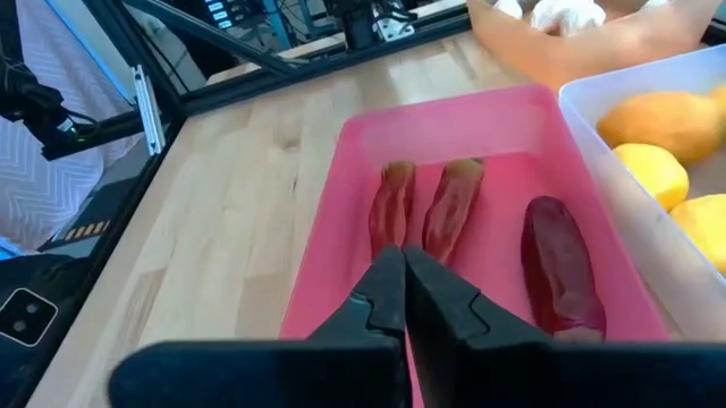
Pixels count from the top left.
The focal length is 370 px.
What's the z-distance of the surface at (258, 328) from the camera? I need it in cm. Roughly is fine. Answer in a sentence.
In this image, the depth of the surface at (258, 328) is roughly 30 cm.
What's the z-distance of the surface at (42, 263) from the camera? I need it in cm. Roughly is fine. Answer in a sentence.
In this image, the depth of the surface at (42, 263) is roughly 39 cm.
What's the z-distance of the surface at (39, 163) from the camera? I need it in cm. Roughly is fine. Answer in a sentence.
In this image, the depth of the surface at (39, 163) is roughly 224 cm.
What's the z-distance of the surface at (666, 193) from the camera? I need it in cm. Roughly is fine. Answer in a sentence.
In this image, the depth of the surface at (666, 193) is roughly 24 cm.
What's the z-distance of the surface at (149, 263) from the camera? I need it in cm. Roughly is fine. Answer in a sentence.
In this image, the depth of the surface at (149, 263) is roughly 39 cm.
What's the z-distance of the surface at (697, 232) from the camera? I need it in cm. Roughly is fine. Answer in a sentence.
In this image, the depth of the surface at (697, 232) is roughly 21 cm.
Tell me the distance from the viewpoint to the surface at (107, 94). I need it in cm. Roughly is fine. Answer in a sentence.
Relative to the camera, the surface at (107, 94) sits at a depth of 285 cm.
